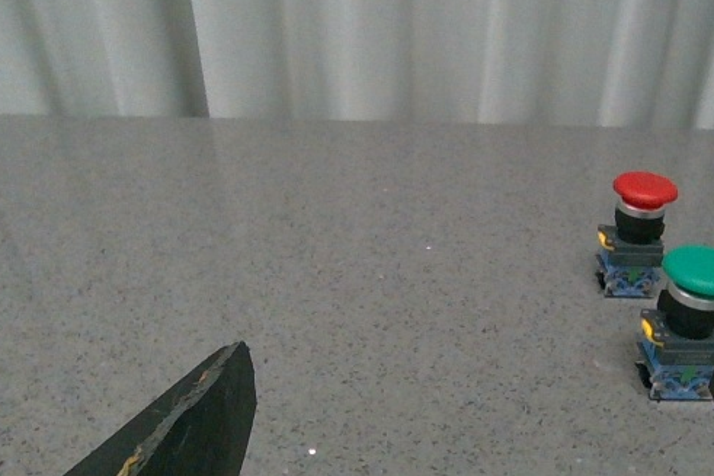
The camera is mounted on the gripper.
the green-capped switch @ (691, 335) side relative to gripper (left/right) = right
tool tip to the green-capped switch @ (691, 335) along axis (cm) = 13.8
